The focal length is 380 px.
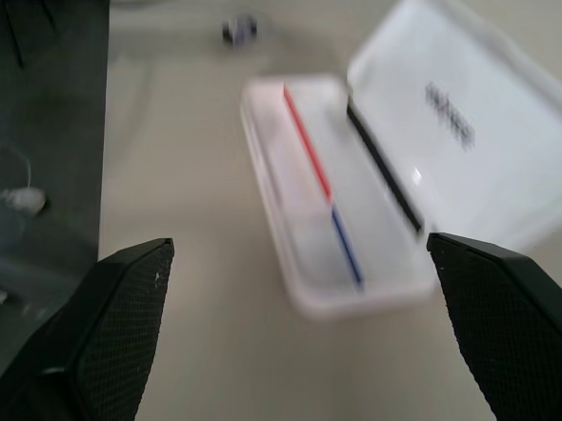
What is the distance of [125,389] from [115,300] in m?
0.017

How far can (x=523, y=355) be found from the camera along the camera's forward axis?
0.217ft

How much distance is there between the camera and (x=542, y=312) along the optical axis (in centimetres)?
6.2

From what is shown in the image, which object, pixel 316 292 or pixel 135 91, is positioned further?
pixel 135 91

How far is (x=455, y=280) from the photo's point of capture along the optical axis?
0.089m

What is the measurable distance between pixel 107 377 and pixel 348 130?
0.245 meters

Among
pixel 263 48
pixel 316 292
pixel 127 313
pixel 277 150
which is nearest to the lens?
pixel 127 313

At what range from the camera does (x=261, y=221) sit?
8.85 inches

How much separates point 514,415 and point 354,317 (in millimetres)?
121

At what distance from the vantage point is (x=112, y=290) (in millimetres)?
66

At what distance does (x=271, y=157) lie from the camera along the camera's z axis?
0.260m

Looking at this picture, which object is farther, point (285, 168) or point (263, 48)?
point (263, 48)

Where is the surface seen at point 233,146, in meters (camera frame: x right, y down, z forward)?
(-0.033, -0.045, 0.266)

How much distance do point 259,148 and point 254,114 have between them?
3.7 centimetres

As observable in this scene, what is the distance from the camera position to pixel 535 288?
67 millimetres

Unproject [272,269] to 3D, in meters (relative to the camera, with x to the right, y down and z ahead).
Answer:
(-0.004, 0.032, 0.204)

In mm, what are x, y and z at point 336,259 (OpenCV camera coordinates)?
(31, 27, 210)

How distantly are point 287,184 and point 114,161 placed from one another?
0.386 feet

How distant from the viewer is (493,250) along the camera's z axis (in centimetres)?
8.1

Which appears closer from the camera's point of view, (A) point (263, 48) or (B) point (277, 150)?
(B) point (277, 150)

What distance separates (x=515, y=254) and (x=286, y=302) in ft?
0.421

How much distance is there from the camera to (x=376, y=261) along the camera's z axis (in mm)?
208

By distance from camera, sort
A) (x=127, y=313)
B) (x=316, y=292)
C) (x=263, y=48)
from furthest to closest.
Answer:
1. (x=263, y=48)
2. (x=316, y=292)
3. (x=127, y=313)
